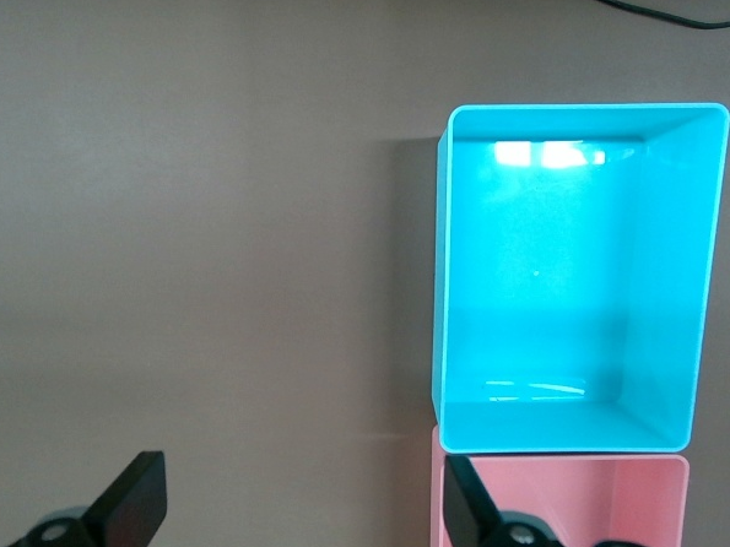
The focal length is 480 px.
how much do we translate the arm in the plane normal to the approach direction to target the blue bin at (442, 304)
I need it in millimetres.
right: 109, up: 15

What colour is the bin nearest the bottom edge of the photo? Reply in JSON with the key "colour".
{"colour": "pink"}

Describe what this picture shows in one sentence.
Two empty open plastic bins, one bright blue and one pink, sit side by side on a plain grey-brown surface, with black gripper fingers at the bottom and a bit of dark cable in the top corner.

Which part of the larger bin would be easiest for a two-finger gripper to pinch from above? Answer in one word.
Rim

